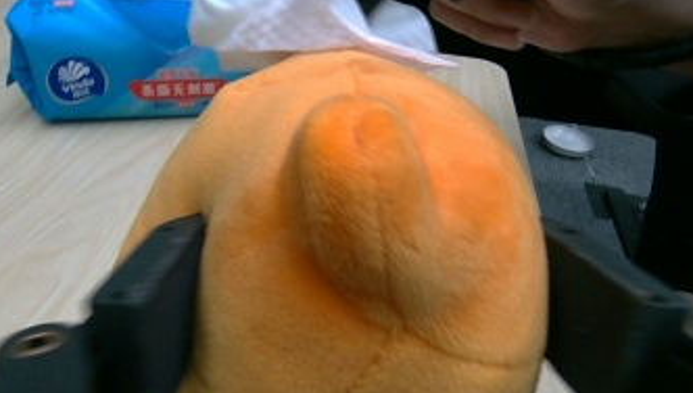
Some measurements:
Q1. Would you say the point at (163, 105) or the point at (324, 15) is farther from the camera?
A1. The point at (163, 105).

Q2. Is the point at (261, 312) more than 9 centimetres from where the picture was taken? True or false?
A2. False.

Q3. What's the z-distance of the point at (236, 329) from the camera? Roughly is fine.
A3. 7 centimetres.

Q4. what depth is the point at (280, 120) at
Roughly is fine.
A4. 8 centimetres.

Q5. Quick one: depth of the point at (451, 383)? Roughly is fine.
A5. 7 centimetres.

